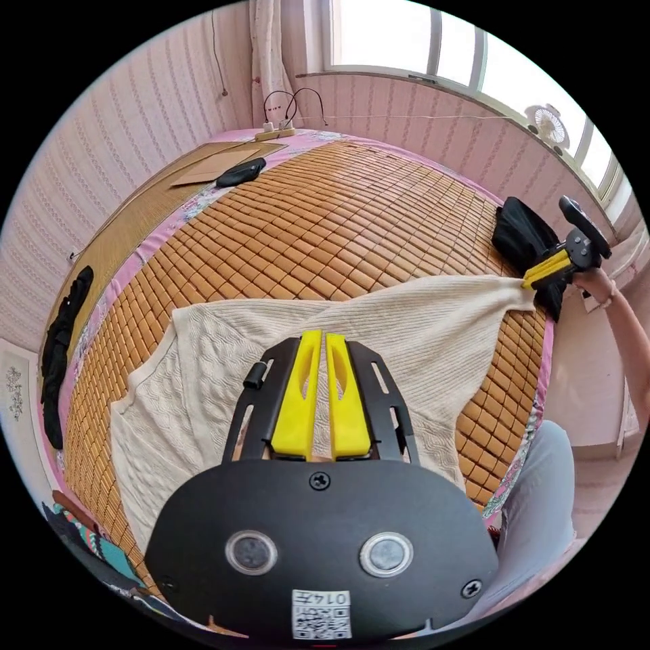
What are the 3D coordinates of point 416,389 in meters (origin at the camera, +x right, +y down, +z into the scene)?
(0.124, 0.081, 0.242)

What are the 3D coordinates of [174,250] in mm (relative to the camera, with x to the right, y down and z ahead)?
(-389, -207, 364)

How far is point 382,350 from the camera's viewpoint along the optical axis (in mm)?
264

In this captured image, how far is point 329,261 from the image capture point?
32.4 cm

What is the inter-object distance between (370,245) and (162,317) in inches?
17.07

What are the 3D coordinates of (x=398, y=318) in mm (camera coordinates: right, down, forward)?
(108, -20, 277)

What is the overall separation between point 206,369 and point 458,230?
1.952 feet

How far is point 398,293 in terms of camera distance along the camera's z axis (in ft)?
0.941

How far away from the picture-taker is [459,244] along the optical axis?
340 mm

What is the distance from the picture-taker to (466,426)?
0.222m

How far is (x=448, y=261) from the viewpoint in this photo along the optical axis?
322 mm

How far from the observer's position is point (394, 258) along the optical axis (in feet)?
1.059

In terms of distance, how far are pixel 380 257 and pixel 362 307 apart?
0.114 m

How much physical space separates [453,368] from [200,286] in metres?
0.464

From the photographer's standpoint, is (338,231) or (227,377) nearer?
(227,377)

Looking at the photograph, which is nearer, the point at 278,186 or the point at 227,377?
the point at 227,377

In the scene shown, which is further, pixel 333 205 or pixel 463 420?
pixel 333 205

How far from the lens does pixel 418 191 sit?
420 millimetres

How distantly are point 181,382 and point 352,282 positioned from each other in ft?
1.072

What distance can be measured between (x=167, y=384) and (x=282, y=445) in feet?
1.061

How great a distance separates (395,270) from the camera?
1.026 feet
